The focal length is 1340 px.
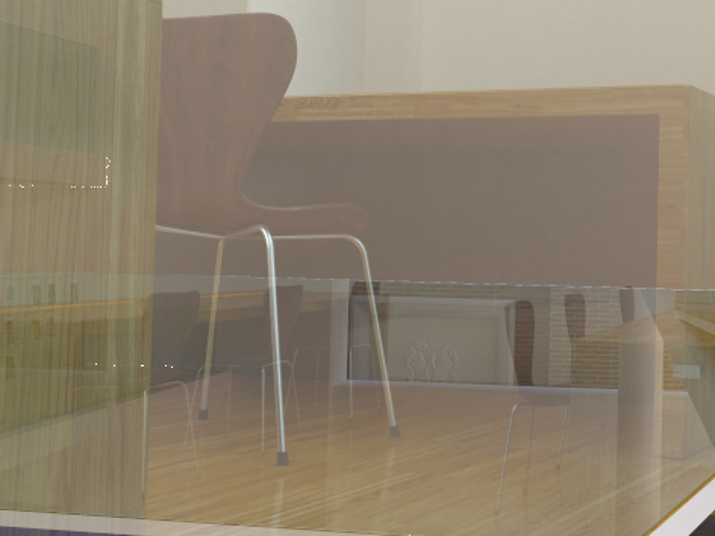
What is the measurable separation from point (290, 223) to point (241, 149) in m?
0.07

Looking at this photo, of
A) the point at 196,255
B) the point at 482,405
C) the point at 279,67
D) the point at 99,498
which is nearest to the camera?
the point at 99,498

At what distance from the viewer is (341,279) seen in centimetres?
81

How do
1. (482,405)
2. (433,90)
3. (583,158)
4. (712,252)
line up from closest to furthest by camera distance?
(433,90), (482,405), (583,158), (712,252)

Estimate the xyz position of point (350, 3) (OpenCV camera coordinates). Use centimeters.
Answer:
(0, -16, 81)

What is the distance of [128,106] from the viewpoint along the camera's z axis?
606 mm

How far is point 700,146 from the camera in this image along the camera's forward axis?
1846 millimetres

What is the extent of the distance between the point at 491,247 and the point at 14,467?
57 centimetres

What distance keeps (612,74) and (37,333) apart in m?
0.95

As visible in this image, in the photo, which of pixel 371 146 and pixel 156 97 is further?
pixel 371 146

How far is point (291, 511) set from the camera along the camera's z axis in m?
0.76

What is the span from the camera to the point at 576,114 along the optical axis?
4.15ft

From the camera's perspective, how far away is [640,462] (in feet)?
5.07

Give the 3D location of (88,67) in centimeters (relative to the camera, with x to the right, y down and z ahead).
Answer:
(-11, -9, 58)

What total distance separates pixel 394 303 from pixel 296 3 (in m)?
0.23

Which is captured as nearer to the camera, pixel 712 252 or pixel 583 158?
pixel 583 158

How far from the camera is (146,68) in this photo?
2.02 ft

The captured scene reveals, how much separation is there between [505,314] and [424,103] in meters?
0.24

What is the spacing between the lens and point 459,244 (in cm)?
99

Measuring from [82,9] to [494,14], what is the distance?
1.74 ft

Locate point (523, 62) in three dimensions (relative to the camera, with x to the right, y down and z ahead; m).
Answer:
(0.14, -0.17, 1.12)

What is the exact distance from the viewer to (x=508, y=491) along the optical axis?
3.64 feet

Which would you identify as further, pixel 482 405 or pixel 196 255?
pixel 482 405
